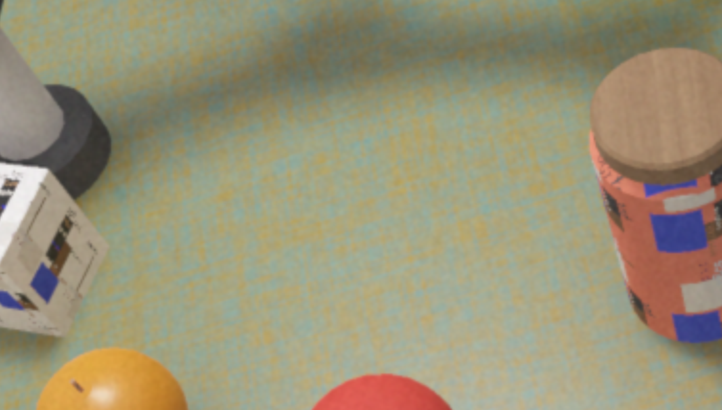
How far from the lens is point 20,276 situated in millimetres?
788

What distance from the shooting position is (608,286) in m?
0.742

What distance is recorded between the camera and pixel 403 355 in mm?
755

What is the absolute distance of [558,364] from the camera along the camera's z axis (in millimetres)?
724

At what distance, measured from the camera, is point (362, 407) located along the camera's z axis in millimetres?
654

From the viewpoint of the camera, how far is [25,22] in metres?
1.003

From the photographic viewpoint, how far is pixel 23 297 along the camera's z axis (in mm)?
798
